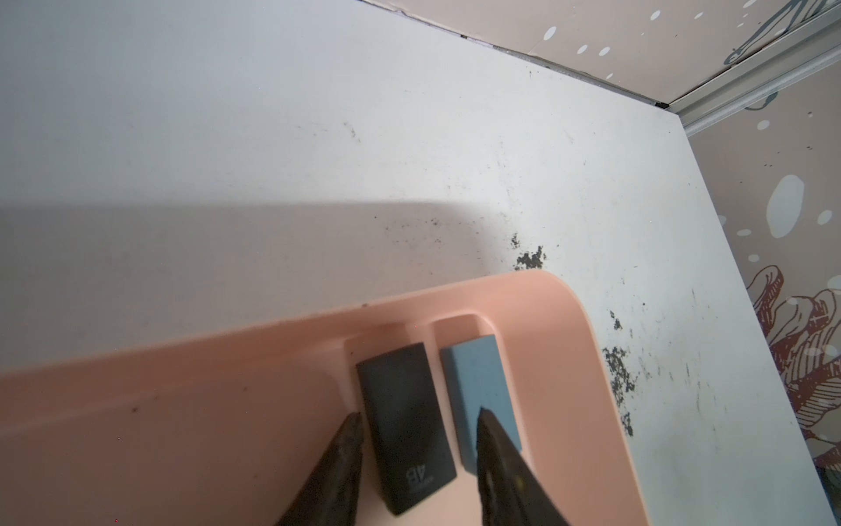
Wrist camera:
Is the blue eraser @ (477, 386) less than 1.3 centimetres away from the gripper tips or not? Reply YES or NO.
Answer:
NO
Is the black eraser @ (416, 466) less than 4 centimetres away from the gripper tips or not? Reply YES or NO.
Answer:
YES
